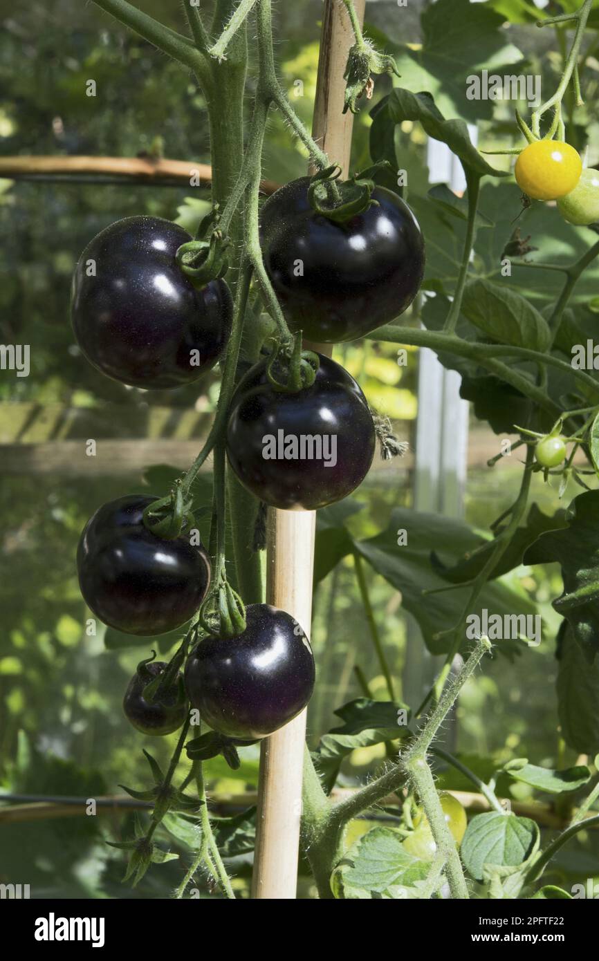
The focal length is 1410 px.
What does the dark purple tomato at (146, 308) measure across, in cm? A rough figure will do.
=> Approximately 5 cm.
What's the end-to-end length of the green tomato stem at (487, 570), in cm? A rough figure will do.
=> Probably 11 cm.
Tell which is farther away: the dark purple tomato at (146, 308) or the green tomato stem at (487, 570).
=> The more distant is the green tomato stem.
